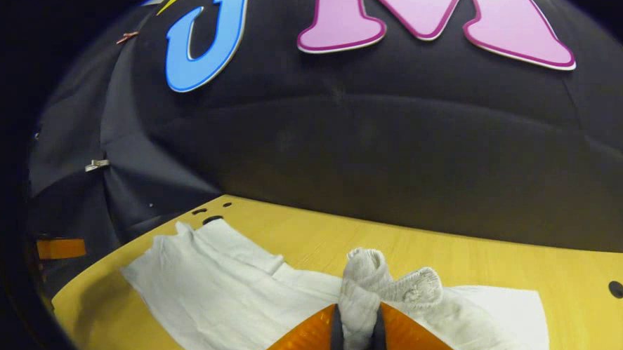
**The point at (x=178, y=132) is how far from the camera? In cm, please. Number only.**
54.1

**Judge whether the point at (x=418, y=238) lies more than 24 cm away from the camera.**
Yes

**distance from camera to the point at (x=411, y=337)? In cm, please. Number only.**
6.7

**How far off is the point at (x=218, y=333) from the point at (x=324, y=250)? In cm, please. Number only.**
23.2

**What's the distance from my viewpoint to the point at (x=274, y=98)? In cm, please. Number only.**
35.4

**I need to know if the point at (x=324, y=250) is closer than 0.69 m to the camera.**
Yes

